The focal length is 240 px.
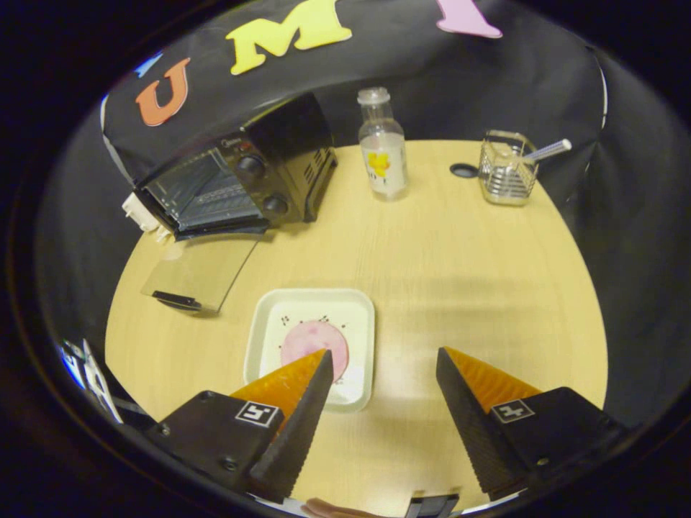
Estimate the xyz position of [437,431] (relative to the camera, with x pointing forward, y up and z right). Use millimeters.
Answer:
(147, -187, 78)

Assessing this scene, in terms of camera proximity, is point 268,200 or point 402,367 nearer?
point 402,367

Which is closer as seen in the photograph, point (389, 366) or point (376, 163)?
point (389, 366)

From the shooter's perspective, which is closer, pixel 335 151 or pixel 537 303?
pixel 537 303

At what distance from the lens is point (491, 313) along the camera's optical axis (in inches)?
8.04

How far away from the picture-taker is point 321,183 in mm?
390

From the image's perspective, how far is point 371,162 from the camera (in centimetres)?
29.3

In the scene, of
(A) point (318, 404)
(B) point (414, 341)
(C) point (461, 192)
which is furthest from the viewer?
(C) point (461, 192)

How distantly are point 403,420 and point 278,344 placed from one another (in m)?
0.169

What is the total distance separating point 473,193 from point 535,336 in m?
0.261

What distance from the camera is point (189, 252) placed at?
0.429 metres

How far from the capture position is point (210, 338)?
0.284 meters

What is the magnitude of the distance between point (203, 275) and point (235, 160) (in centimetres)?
24.8

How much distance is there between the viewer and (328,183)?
426 millimetres

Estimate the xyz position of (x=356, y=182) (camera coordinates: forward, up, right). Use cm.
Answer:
(40.6, 16.0, 1.7)

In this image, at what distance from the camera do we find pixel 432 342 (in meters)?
0.208

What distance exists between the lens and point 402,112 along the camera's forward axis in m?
0.468

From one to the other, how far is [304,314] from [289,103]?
1.102ft

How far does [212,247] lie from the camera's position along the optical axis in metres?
0.405

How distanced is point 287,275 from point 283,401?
0.242m

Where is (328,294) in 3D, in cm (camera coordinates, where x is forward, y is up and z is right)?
(26.9, -4.7, -2.0)

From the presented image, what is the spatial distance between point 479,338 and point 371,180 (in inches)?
11.07

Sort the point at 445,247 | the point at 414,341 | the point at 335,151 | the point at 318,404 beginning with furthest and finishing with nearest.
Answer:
the point at 335,151 > the point at 445,247 > the point at 414,341 > the point at 318,404
